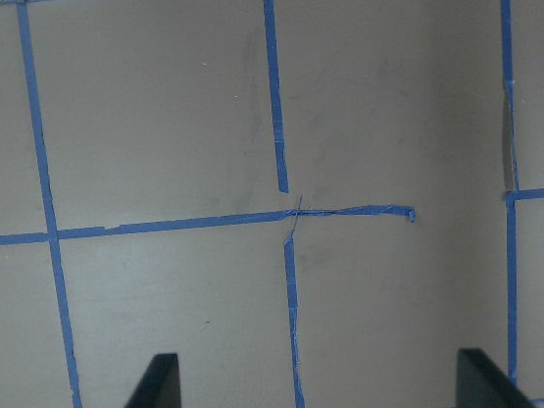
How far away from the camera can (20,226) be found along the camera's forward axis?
0.479 m

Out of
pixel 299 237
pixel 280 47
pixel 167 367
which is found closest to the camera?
pixel 167 367

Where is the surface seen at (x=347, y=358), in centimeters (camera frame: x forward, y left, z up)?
(50.1, -8.3, -17.0)

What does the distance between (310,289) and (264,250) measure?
6.6 centimetres

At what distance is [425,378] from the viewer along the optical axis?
19.83 inches

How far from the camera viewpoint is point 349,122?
461 mm

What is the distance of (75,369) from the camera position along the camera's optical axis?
503mm

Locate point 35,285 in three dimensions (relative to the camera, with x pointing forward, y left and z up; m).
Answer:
(0.488, 0.251, -0.087)

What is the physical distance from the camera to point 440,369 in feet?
1.648

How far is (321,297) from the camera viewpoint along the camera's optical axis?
490 mm

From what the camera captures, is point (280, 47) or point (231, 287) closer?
point (280, 47)

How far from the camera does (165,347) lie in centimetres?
49.9

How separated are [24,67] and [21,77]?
0.036 ft

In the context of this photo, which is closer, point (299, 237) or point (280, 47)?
point (280, 47)

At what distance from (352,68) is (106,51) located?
24.5 centimetres

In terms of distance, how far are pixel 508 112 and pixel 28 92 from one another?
1.592 ft

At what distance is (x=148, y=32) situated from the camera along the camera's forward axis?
44.9cm

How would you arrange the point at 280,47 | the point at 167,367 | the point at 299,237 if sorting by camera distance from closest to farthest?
1. the point at 167,367
2. the point at 280,47
3. the point at 299,237

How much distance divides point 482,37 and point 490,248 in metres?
0.218

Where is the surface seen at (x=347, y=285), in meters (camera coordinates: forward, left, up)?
(0.488, -0.081, -0.088)

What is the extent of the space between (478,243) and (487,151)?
9.8 cm

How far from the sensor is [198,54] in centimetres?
45.2

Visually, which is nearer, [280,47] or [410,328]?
[280,47]
